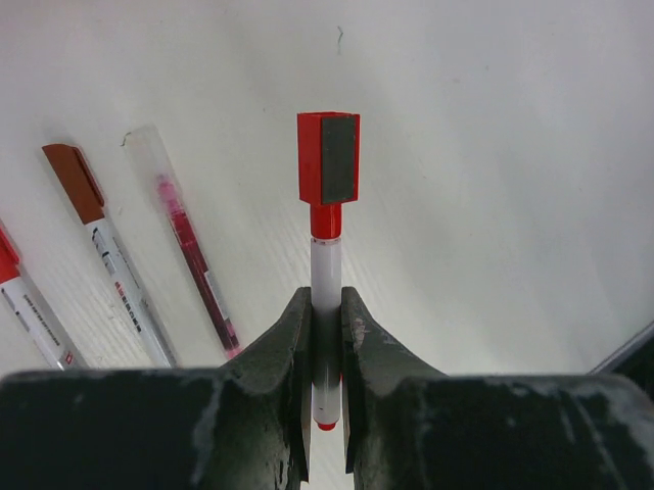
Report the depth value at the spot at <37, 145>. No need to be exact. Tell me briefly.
Close to 20 cm.
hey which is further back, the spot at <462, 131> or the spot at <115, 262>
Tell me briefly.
The spot at <462, 131> is further.
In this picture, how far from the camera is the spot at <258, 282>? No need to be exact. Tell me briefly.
It's 24 cm away.
